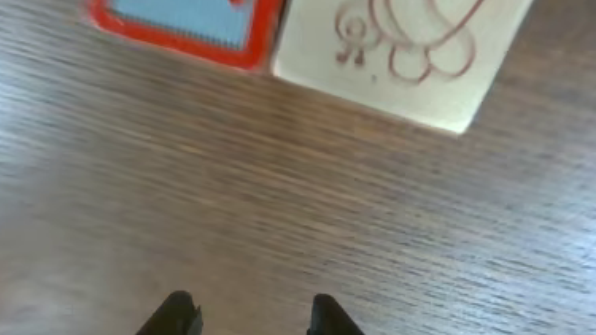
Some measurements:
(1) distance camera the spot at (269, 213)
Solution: 120 mm.
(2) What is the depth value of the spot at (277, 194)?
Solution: 118 mm.
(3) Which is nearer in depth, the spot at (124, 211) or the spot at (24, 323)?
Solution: The spot at (124, 211).
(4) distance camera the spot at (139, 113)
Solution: 113 mm.
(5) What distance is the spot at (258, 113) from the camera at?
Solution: 109 mm.
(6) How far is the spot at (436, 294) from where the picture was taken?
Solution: 125 mm.
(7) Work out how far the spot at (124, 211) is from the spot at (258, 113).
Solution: 44 mm.
